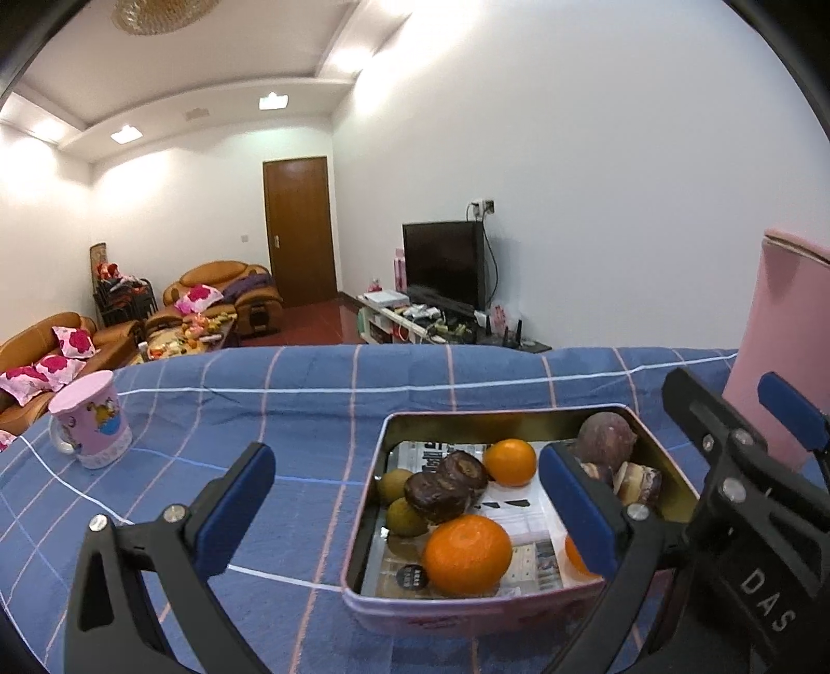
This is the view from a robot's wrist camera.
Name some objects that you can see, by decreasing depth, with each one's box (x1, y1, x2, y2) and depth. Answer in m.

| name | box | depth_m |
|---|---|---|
| brown wooden door | [264, 157, 338, 307] | 3.912 |
| brown leather sofa | [145, 261, 283, 338] | 3.015 |
| pink floral pillow | [174, 284, 223, 315] | 2.902 |
| white tv stand | [356, 295, 448, 344] | 2.178 |
| black flat-screen television | [403, 221, 486, 316] | 1.713 |
| orange fruit | [483, 439, 537, 487] | 0.210 |
| dark brown dried mushroom | [437, 450, 489, 498] | 0.205 |
| green round fruit | [377, 468, 412, 505] | 0.198 |
| green round fruit | [386, 497, 427, 537] | 0.177 |
| dark brown dried mushroom | [404, 472, 472, 524] | 0.160 |
| orange fruit | [565, 535, 599, 578] | 0.136 |
| orange fruit | [421, 515, 513, 596] | 0.134 |

